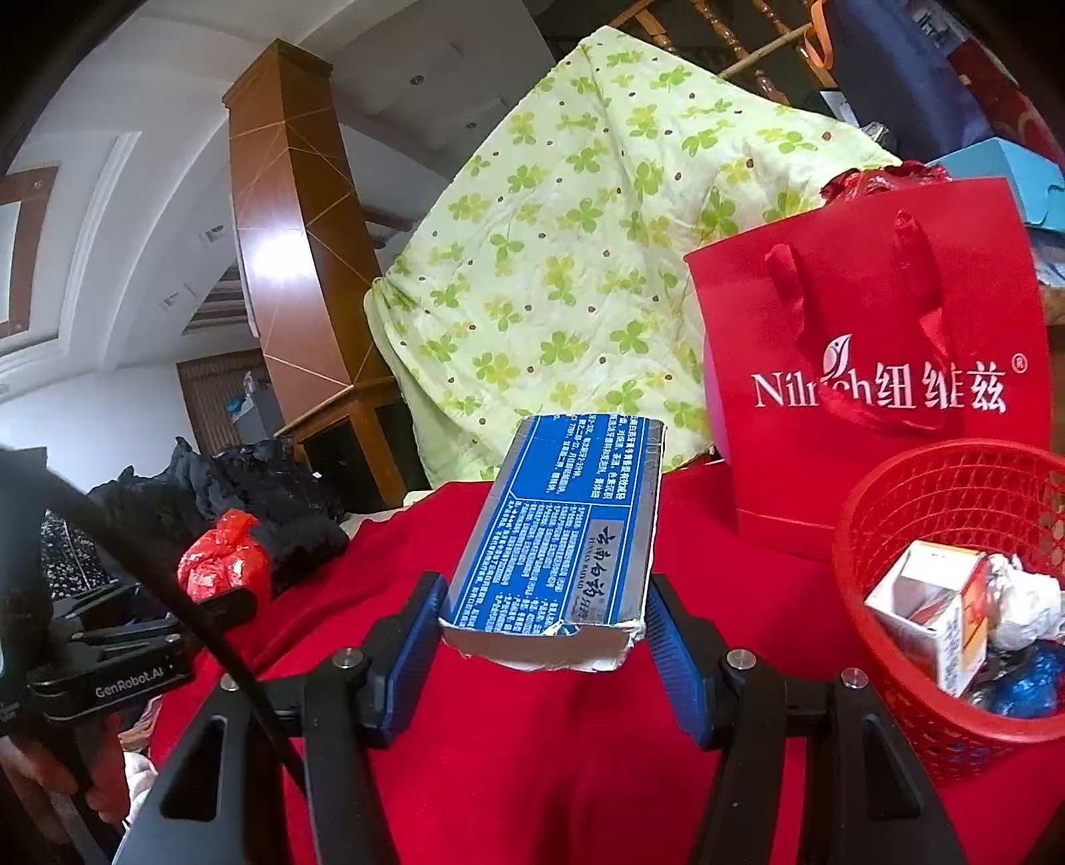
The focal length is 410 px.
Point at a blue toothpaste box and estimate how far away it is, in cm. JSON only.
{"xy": [549, 587], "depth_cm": 11.0}
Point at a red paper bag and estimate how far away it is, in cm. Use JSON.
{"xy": [870, 329], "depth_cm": 22.9}
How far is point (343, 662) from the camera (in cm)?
7.7
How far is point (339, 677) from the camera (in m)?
0.072
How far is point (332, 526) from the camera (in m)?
0.896
